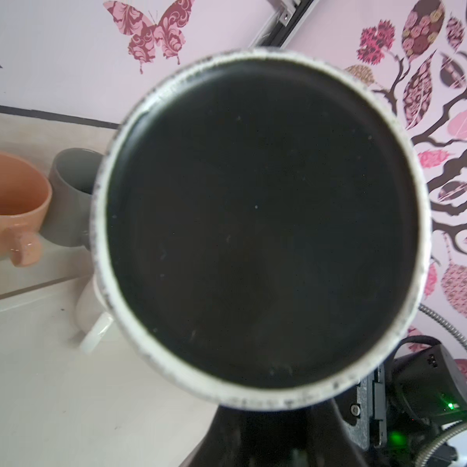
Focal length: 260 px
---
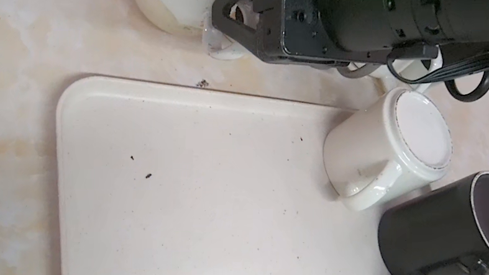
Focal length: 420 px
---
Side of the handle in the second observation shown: right.
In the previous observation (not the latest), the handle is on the left.
